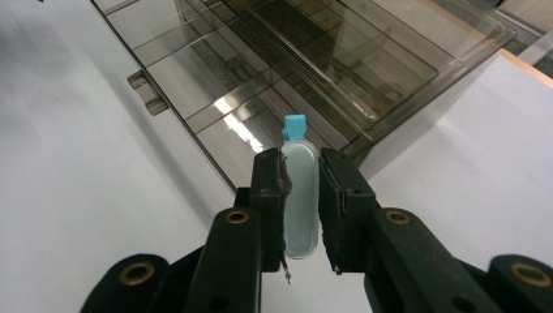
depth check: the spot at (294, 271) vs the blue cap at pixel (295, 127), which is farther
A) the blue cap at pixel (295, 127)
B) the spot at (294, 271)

B

